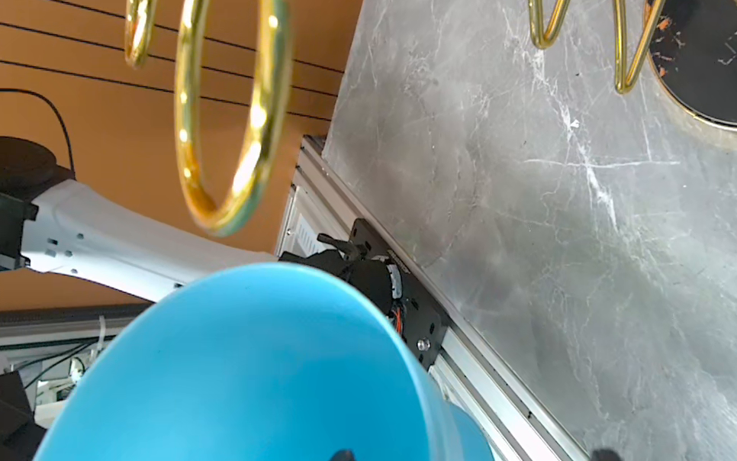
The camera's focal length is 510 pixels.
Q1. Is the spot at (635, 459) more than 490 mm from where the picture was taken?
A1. nope

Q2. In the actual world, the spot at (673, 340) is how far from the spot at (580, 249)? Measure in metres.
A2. Around 0.090 m.

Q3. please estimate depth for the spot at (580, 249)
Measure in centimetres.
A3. Roughly 36.9 cm.

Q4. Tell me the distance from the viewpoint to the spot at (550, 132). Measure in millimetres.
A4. I'd say 396 mm.

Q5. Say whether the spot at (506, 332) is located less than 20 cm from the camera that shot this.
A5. nope

